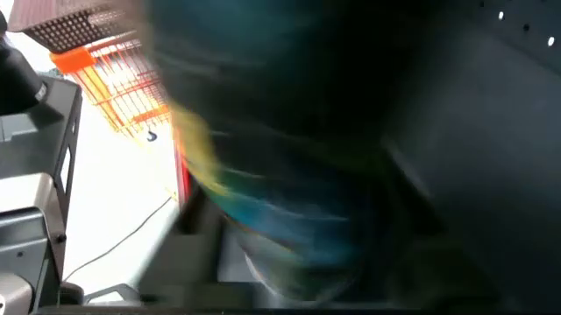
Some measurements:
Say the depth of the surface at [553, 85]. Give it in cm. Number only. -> 21.3
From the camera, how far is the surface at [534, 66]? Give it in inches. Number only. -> 8.8
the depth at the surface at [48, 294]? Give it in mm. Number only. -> 300
